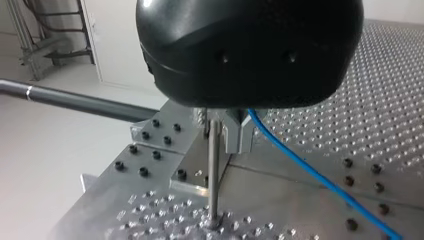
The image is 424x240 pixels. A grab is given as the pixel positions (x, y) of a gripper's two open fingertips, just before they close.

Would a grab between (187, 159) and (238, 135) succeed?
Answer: Yes

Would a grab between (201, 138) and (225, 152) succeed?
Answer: Yes

